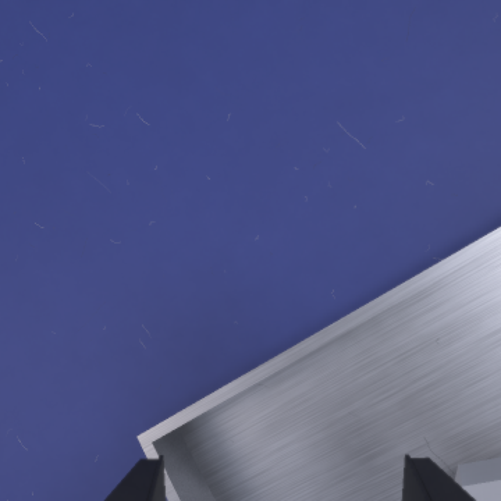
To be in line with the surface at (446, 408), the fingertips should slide 0.06 metres right.
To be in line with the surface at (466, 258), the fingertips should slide 0.06 metres right.
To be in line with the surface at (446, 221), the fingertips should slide 0.06 metres right.
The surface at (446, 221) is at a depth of 0.20 metres.
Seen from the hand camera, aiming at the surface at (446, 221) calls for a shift up.
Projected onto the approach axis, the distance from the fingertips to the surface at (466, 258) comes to 0.05 metres.
